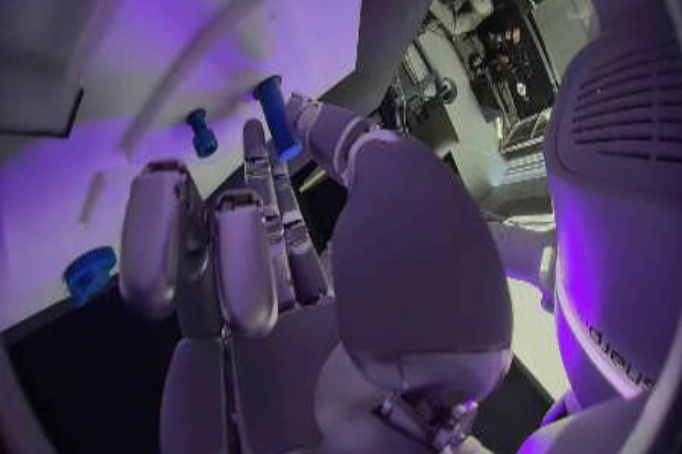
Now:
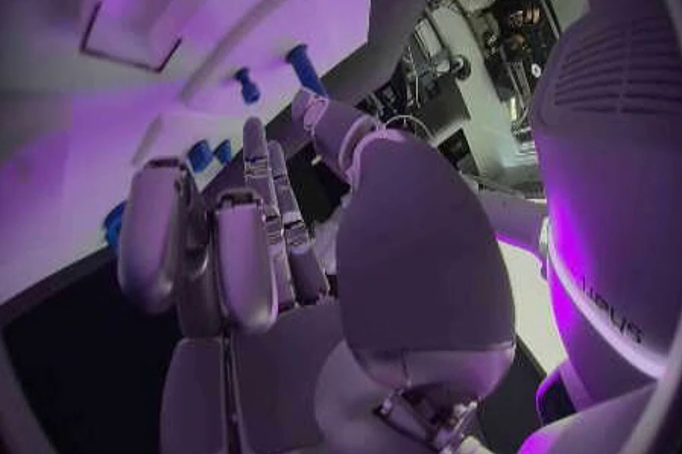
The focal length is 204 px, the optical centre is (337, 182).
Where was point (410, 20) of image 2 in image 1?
[401, 43]
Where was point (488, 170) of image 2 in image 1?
[476, 190]
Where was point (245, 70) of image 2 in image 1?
[199, 112]
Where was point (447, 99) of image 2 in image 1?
[435, 123]
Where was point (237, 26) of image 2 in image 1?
[180, 57]
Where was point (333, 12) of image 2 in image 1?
[312, 35]
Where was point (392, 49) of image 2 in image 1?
[382, 77]
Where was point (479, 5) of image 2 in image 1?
[464, 28]
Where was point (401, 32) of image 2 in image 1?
[392, 57]
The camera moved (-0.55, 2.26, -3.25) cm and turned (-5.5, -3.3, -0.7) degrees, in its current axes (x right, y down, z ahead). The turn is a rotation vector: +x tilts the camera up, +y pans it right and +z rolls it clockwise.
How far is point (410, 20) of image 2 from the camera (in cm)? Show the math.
Match in image 1: (401, 43)
Lens distortion: too large to triangulate
Estimated depth ≈ 27.9 cm
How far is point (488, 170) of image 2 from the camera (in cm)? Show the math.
Match in image 1: (476, 190)
Lens distortion: too large to triangulate
Estimated depth ≈ 278.4 cm
